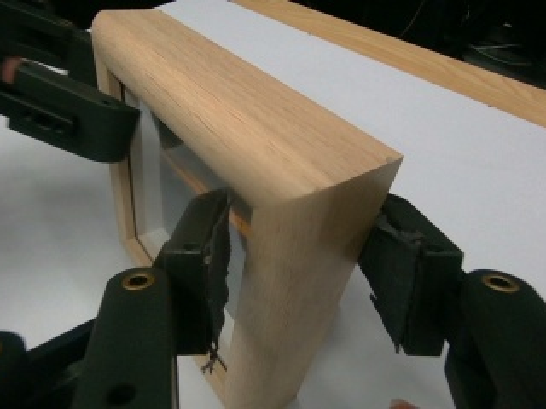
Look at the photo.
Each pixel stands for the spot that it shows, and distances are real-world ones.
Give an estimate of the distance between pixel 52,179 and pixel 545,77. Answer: Approx. 1768 millimetres.
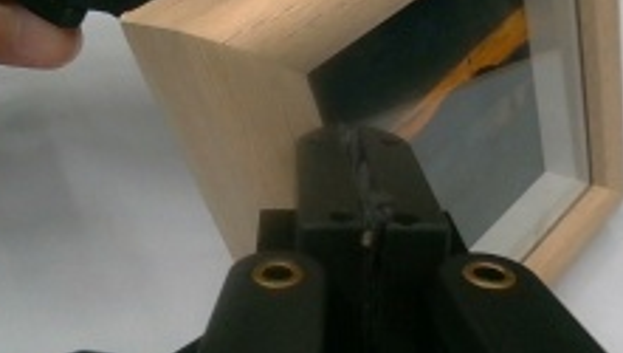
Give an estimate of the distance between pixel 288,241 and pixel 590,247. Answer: Approx. 152 millimetres.
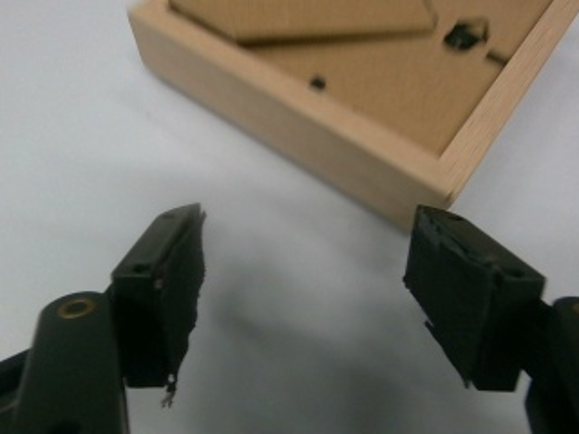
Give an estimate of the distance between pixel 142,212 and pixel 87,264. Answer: Approx. 23 millimetres.
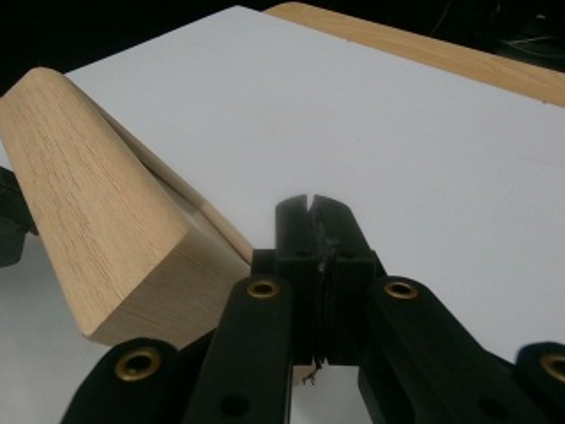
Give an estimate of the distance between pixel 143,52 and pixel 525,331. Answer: Approx. 451 millimetres.
